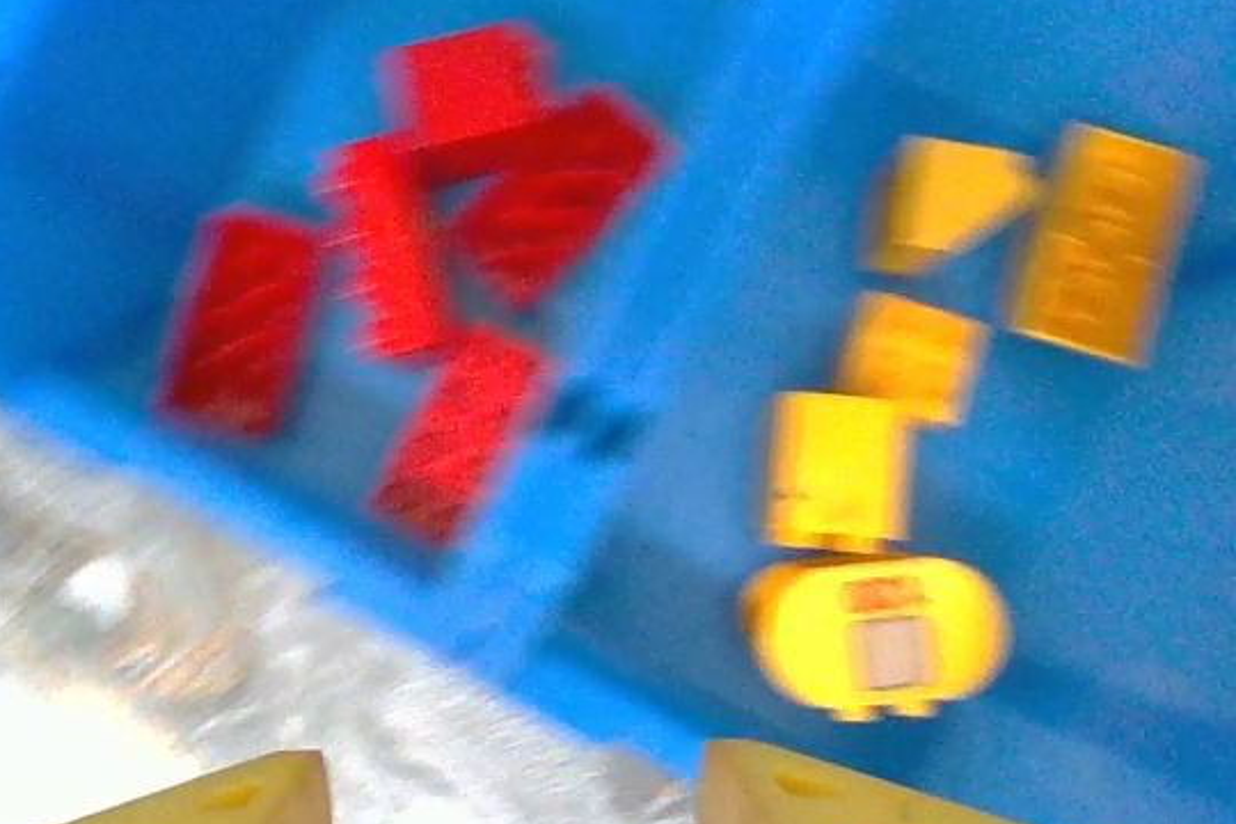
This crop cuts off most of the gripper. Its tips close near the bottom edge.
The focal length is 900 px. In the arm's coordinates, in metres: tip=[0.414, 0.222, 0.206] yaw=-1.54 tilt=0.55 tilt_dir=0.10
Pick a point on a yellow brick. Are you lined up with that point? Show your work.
Yellow brick: pixel (1111, 230)
Where the gripper would land: (533, 657)
Gap right in the picture ≈ 0.167 m
Gap up in the picture ≈ 0.112 m
Picture right, in the arm's axes = (cos(yaw), sin(yaw)) = (cos(-1.54), sin(-1.54)) = (0.031, -1.000)
Picture up, in the arm's axes = (-sin(yaw), cos(yaw)) = (1.000, 0.031)
Move = gap right × picture right + gap up × picture up = 0.167 × (0.031, -1.000) + 0.112 × (1.000, 0.031) = (0.117, -0.164) m
New position = tip + move = (0.414, 0.222) + (0.117, -0.164) = (0.531, 0.058) m
Length of the move = √(0.117² + (-0.164)²) = 0.201 m
Lined up (within 0.02 m)? 0.201 ≥ 0.02, so no
